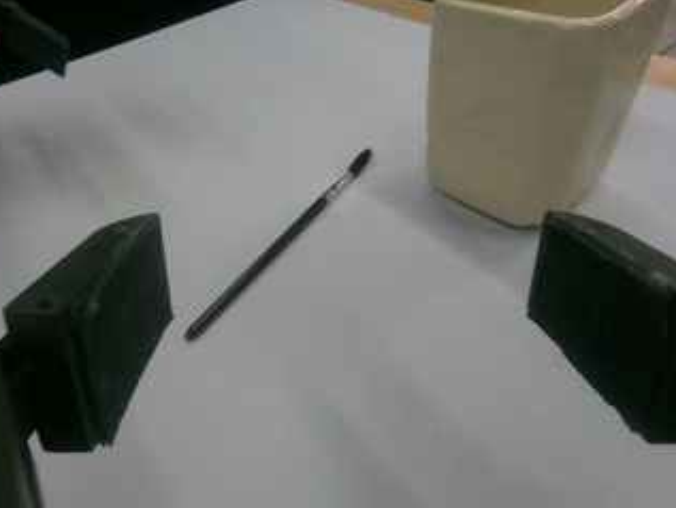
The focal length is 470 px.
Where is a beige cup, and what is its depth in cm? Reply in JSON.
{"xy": [538, 56], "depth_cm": 18.2}
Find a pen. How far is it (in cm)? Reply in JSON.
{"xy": [357, 167], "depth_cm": 29.8}
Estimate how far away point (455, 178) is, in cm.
25.3
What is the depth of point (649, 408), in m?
0.07
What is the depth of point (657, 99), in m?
0.32
